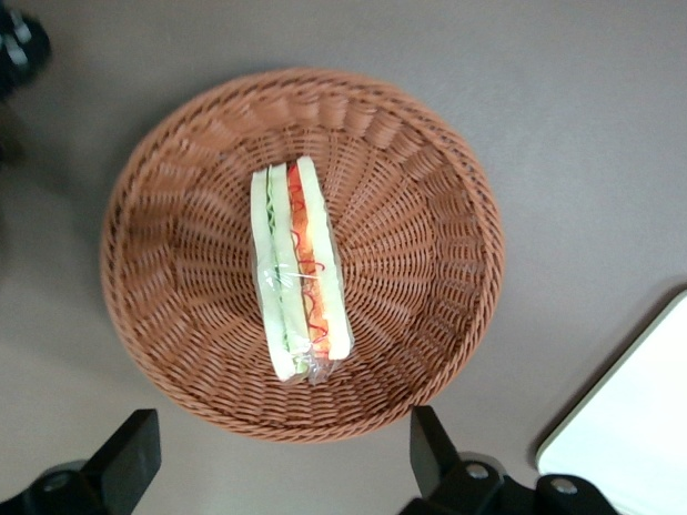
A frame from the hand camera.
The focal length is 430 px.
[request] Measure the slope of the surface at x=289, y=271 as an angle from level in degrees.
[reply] 44
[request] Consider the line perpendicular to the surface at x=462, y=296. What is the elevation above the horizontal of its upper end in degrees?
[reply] 28
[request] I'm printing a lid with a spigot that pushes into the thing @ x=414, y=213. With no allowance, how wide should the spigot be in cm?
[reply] 27.2
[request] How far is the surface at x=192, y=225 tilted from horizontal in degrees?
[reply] 1
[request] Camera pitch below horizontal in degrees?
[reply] 70
